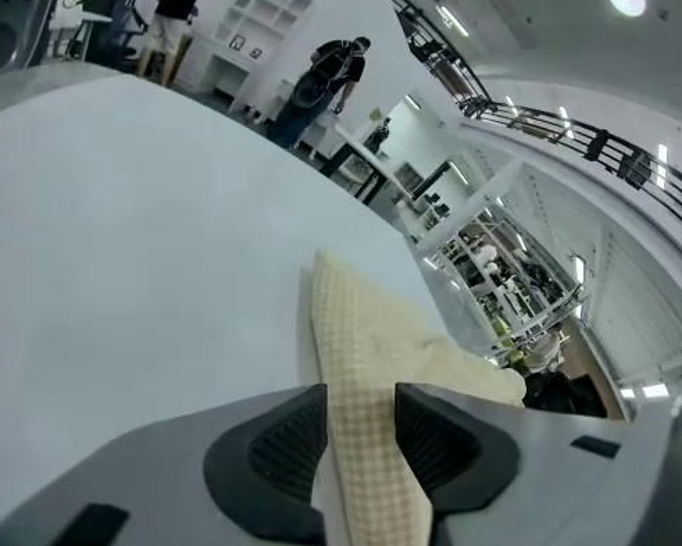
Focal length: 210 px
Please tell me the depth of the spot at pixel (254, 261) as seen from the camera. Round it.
Estimated at 17 centimetres.
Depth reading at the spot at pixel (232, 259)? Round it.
The depth is 15 centimetres.
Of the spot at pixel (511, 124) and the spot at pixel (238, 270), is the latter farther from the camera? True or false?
False.
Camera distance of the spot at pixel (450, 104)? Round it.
About 391 centimetres from the camera.
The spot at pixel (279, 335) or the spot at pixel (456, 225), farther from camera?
It's the spot at pixel (456, 225).
